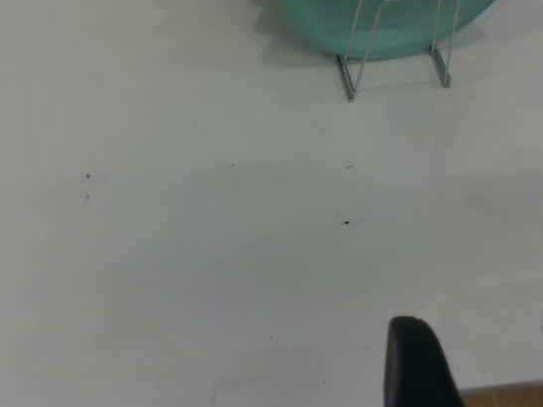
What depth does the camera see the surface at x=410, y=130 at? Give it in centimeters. 51.1
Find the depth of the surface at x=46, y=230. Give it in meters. 0.478
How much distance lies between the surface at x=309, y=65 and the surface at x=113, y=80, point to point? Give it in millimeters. 175
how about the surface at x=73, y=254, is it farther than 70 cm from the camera No.
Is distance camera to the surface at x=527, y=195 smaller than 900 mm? Yes.
